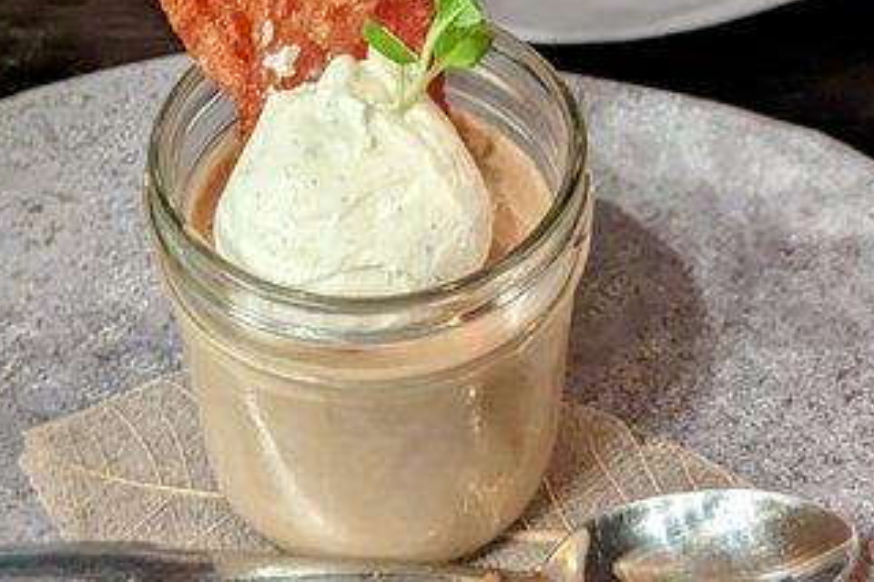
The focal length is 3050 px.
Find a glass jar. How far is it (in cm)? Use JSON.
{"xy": [394, 362], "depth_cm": 49.1}
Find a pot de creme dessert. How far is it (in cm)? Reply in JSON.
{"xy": [304, 116], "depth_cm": 49.7}
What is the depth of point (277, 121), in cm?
50.0
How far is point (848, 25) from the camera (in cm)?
66.2
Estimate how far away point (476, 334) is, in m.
0.495
